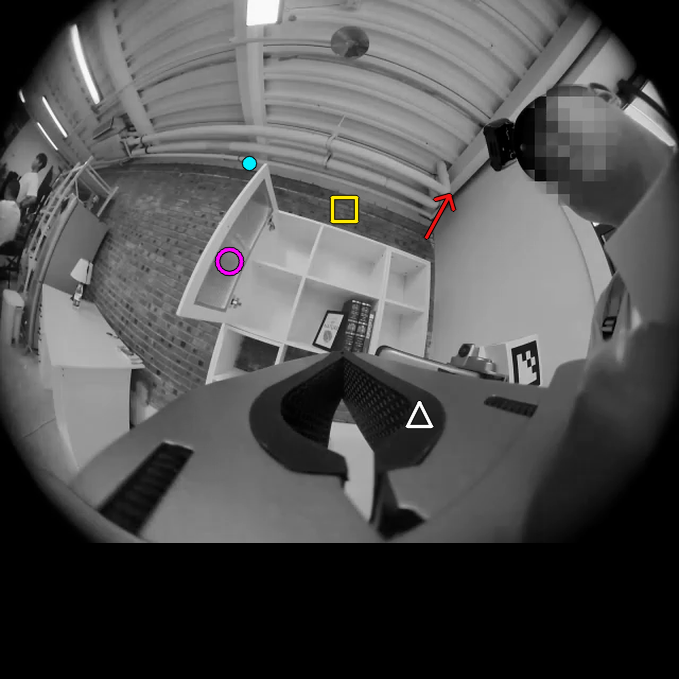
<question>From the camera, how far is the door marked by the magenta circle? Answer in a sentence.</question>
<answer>From the look of it, the door marked by the magenta circle is 0.542 metres from the camera.</answer>
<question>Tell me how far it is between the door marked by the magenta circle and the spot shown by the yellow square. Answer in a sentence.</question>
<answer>In the real scene, the door marked by the magenta circle and the spot shown by the yellow square are separated by 1.034 metres, point to point.</answer>
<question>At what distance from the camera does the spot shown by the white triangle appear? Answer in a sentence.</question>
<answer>The scene depth at the spot shown by the white triangle is 0.044 metres.</answer>
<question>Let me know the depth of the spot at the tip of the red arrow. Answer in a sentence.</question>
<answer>From the viewpoint of this photo, the spot at the tip of the red arrow is 1.229 metres away.</answer>
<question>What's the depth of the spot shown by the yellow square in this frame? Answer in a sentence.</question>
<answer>The distance from the camera to the spot shown by the yellow square is 1.321 metres.</answer>
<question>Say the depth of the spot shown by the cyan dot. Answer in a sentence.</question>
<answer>The distance from the camera to the spot shown by the cyan dot is 1.289 metres.</answer>
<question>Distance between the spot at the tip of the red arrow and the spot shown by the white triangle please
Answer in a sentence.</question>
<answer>The spot at the tip of the red arrow and the spot shown by the white triangle sit about 1.720 metres from each other.</answer>
